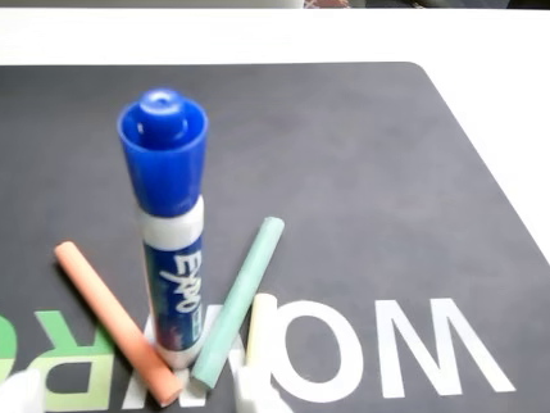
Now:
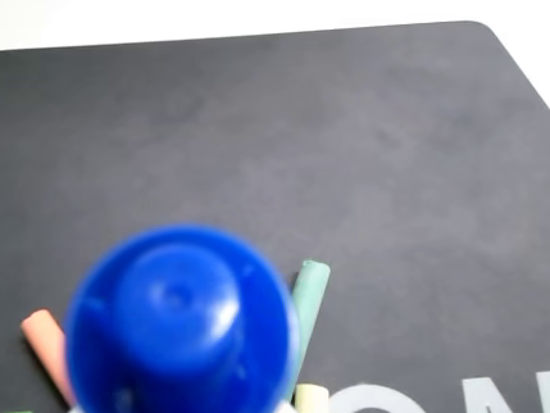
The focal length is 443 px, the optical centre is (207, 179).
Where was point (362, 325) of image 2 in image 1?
[305, 263]
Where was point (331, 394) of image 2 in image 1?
[280, 305]
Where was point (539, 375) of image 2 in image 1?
[432, 300]
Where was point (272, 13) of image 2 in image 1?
[253, 48]
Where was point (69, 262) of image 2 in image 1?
[89, 214]
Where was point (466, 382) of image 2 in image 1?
[377, 302]
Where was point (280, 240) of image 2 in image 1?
[249, 206]
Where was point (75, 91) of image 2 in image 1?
[95, 96]
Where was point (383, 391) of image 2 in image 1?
[318, 306]
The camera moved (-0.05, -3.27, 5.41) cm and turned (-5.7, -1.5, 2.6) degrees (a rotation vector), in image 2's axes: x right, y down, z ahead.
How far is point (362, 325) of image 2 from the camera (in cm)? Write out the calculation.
Same point in image 1: (305, 263)
Lens distortion: small
Without the rotation = (305, 263) rotated by (5.7, 1.5, -2.6) degrees = (319, 214)
Disparity in y = 214 - 325 = -111 px
Pixels from centre = 214 - 179 = 35 px
Depth = (focal length * move down - pixels from centre * move ahead) / disparity = (443 * (-3.27) - 35 * 5.41) / (-111) = (-1448.61 - 189.35) / (-111) = -1637.96 / (-111) = 14.8 cm
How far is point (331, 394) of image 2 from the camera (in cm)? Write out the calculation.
Same point in image 1: (280, 305)
Lens distortion: small
Without the rotation = (280, 305) rotated by (5.7, 1.5, -2.6) degrees = (295, 255)
Disparity in y = 255 - 394 = -139 px
Pixels from centre = 255 - 179 = 76 px
Depth = (focal length * move down - pixels from centre * move ahead) / disparity = (443 * (-3.27) - 76 * 5.41) / (-139) = (-1448.61 - 411.16) / (-139) = -1859.77 / (-139) = 13.4 cm
